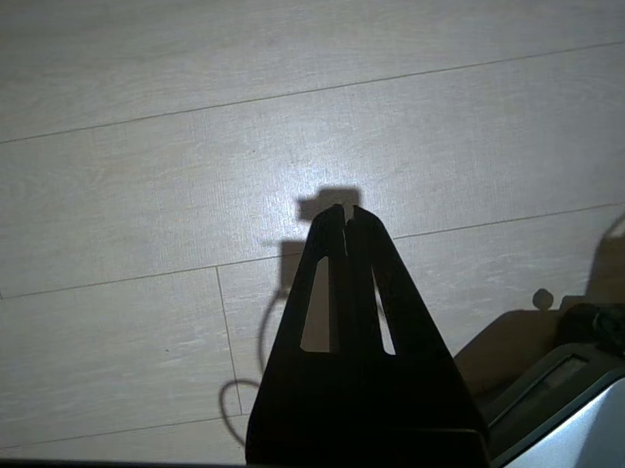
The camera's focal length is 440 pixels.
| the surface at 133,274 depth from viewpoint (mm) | 565 |
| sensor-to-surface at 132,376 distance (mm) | 573 |
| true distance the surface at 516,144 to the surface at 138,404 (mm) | 589 |
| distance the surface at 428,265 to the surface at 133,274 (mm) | 377 |
